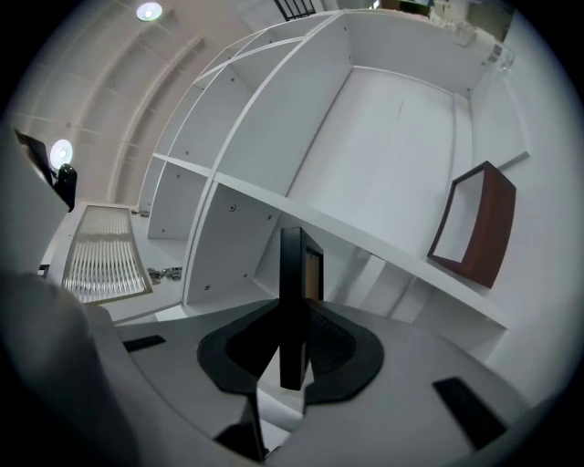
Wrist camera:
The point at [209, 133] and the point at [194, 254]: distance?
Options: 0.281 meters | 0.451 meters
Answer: 0.451 meters
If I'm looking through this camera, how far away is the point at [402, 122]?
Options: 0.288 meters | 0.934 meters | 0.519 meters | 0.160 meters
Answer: 0.288 meters
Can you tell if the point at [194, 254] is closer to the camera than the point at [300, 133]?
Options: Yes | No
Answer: Yes
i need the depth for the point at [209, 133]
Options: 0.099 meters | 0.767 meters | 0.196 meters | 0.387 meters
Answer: 0.387 meters
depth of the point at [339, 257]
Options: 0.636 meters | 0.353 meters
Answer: 0.353 meters
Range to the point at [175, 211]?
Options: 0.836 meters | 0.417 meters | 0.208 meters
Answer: 0.417 meters
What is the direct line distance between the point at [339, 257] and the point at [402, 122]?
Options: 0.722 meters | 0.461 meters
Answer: 0.461 meters
